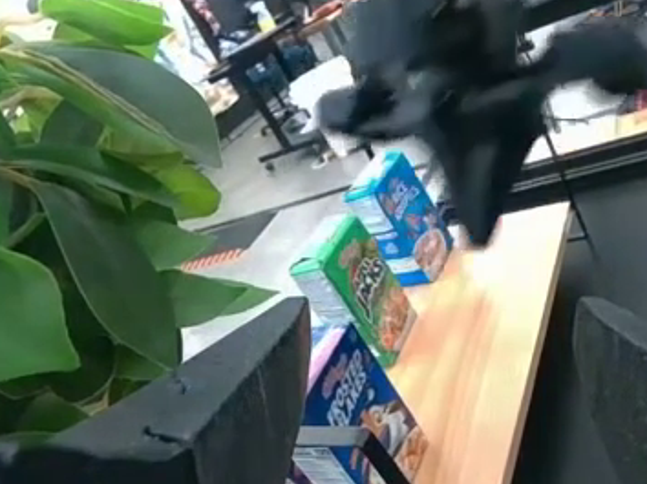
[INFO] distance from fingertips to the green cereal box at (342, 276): 39.2 cm
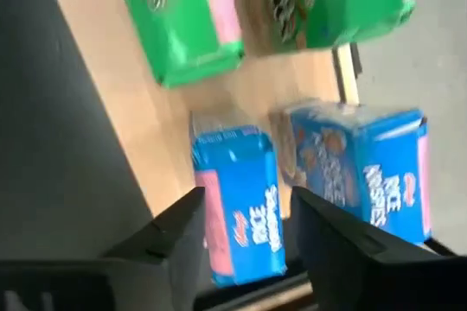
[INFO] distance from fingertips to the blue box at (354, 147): 6.4 cm
